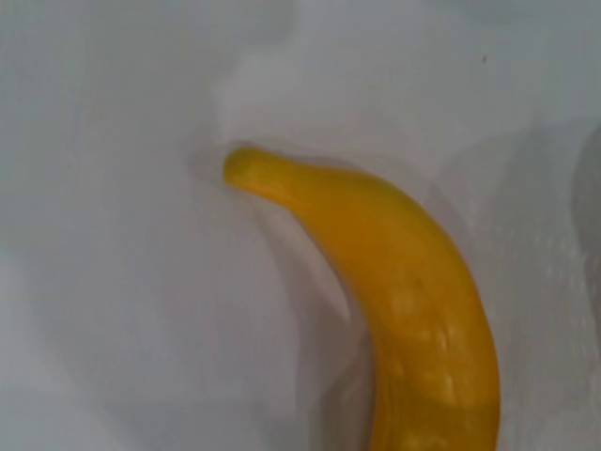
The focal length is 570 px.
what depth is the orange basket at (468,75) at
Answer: no orange basket in view
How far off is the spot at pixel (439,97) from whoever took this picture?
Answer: ~230mm
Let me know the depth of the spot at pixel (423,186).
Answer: ~228mm
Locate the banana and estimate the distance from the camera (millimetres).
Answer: (403,281), 189mm
